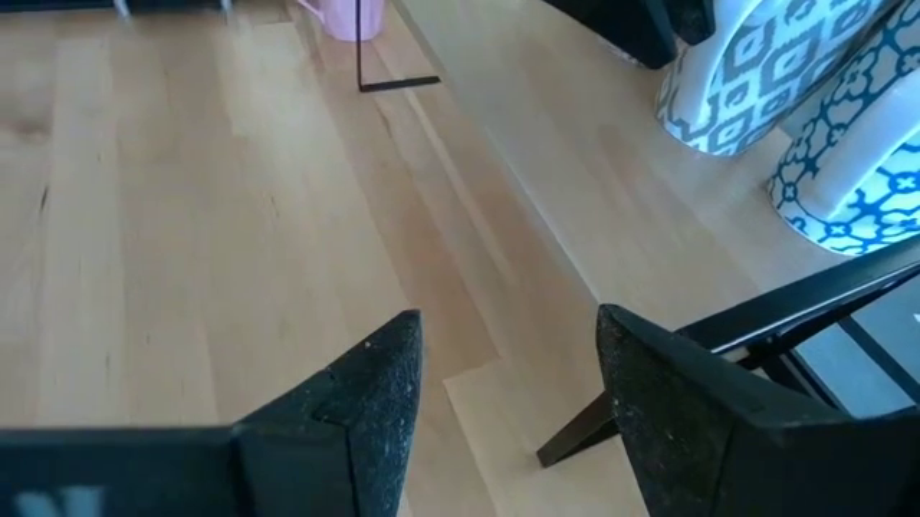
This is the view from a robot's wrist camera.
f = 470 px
[request] Relative to the camera, where is the patterned mug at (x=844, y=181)? Axes are x right, y up, z backward; units are millimetres.
[reply] 177, 35, -213
[request] Along the camera axes (x right, y up, z backward), how far is the handle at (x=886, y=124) from the camera in each direction? Give signed values in millimetres.
[reply] 174, 55, -189
